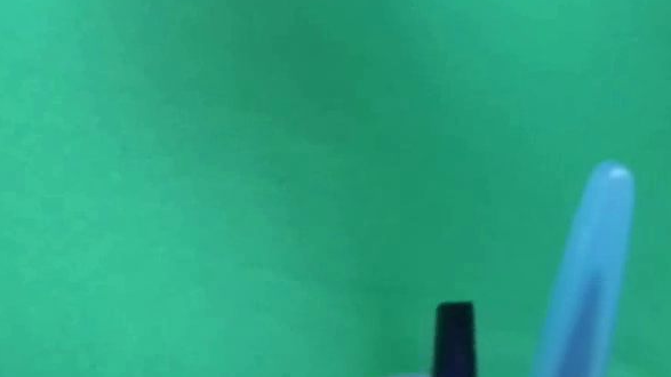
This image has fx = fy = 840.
Operator: i need the depth for the spot at pixel (236, 85)
(in inches) Return JSON.
Robot: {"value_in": 13.6}
Operator: depth from camera for the spot at pixel (145, 353)
(in inches) Return JSON.
Robot: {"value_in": 11.3}
Operator: Can you measure the spot at pixel (271, 150) to the spot at pixel (156, 367), in inches? Return JSON.
Robot: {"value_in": 3.7}
Operator: Is it the case that the spot at pixel (102, 49) is closer to the camera than the spot at pixel (156, 367)? Return JSON.
Robot: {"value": false}
Operator: What is the distance between the camera and the spot at pixel (206, 121), in inches? Return JSON.
Robot: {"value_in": 13.2}
